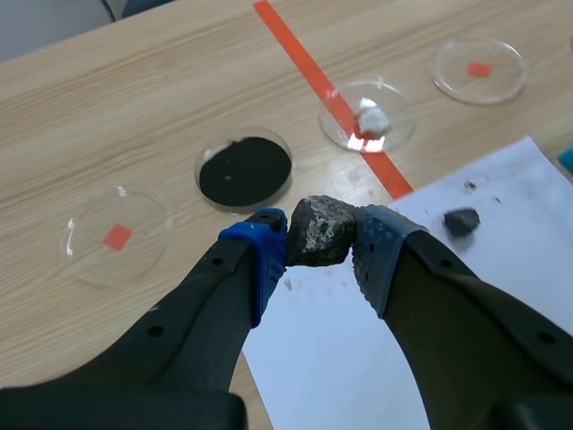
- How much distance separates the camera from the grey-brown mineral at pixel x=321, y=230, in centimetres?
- 13 cm
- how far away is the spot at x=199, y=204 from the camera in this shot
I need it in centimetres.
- 33 cm
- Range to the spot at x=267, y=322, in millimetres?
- 270 mm
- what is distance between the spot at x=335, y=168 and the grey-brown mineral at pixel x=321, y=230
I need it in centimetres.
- 21 cm
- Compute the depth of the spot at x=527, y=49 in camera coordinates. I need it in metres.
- 0.39 m
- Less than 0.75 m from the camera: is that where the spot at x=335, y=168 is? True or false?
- true
